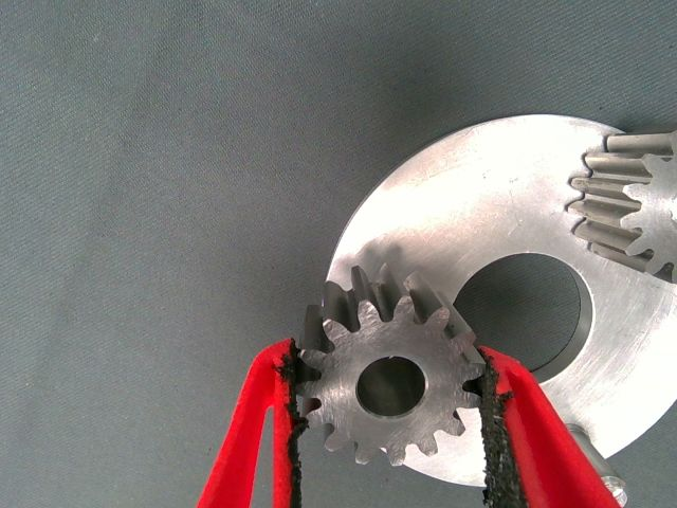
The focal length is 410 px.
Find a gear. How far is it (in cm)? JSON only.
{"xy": [635, 202], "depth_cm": 10.7}
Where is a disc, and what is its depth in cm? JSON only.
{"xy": [476, 212], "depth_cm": 13.1}
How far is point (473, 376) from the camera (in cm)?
8.8
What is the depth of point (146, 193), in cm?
13.3
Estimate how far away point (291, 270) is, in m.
0.140
